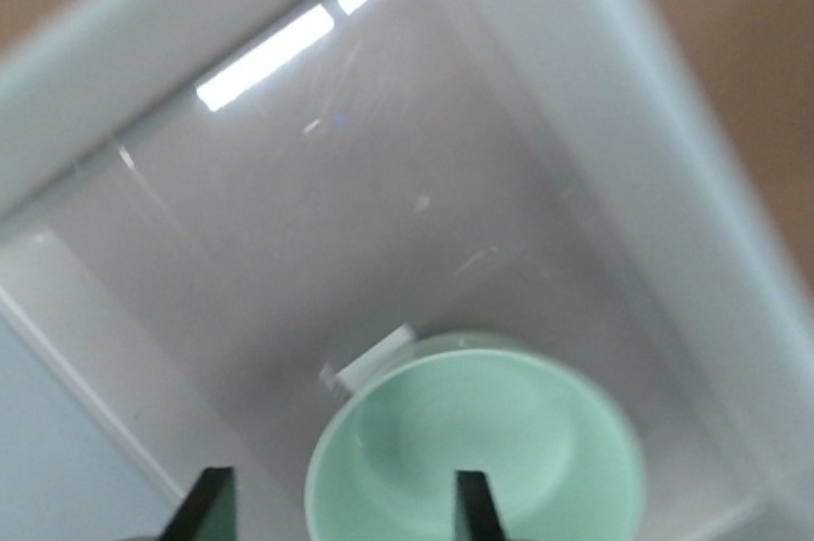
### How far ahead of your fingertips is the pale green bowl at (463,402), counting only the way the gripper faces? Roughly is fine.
12 centimetres in the pointing direction.

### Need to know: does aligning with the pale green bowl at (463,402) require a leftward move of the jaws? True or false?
False.

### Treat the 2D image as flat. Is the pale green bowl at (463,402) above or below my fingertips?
In the 2D image, the pale green bowl at (463,402) is above the fingertips.

